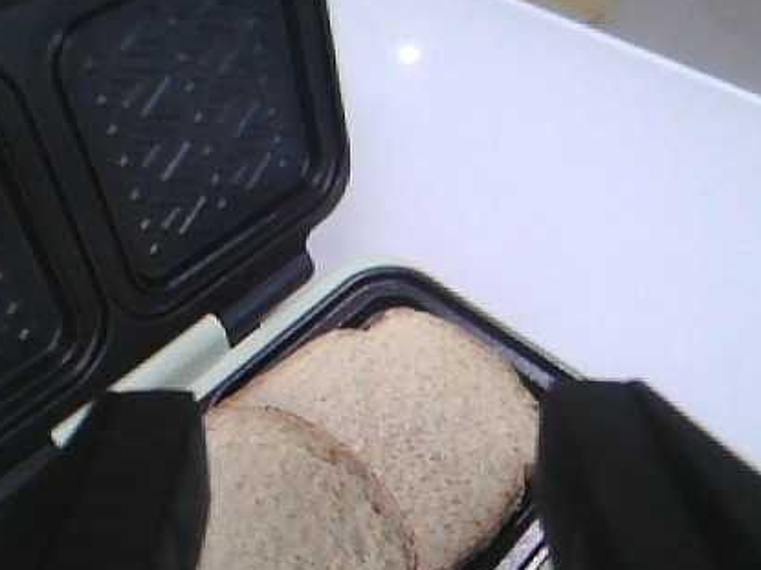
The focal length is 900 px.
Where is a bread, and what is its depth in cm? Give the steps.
Position in the image: (411, 391)
Opposite edges: (323, 335), (503, 520)
Size in the image = √((503 - 323)² + (520 - 335)²) = 258 px
Actual size ≈ 10.0 cm
Depth = focal length × actual size / size in the image = 900 × 10.0 / 258 = 34.9 cm
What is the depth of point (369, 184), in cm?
53.9
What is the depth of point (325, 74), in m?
0.381
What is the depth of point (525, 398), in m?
0.346
